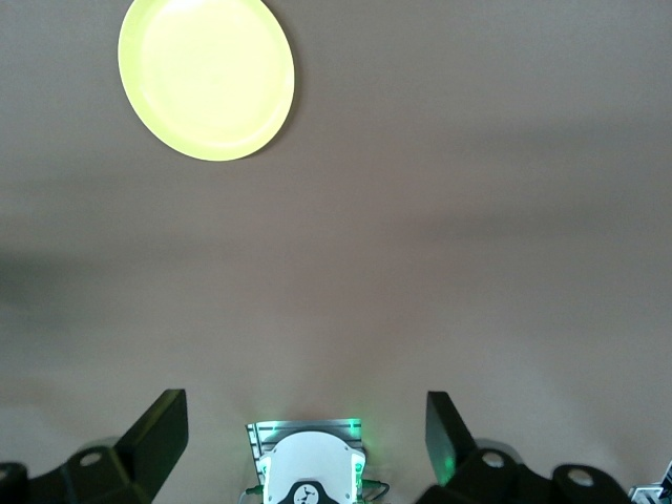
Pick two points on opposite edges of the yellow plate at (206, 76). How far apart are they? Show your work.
Actual size ≈ 18.6 cm
Opposite edges: (121, 80), (294, 80)
Size in pixels = 294 - 121 = 173 px
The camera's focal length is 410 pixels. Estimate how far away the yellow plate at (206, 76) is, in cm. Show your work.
Distance = focal length · actual size / size in pixels = 410 · 18.6 / 173 = 44.1 cm
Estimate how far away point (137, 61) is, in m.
0.432
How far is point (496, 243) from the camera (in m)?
0.541
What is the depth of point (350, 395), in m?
0.663
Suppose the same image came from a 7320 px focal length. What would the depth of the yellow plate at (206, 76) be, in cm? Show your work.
Distance = focal length · actual size / size in pixels = 7320 · 18.6 / 173 = 787.0 cm
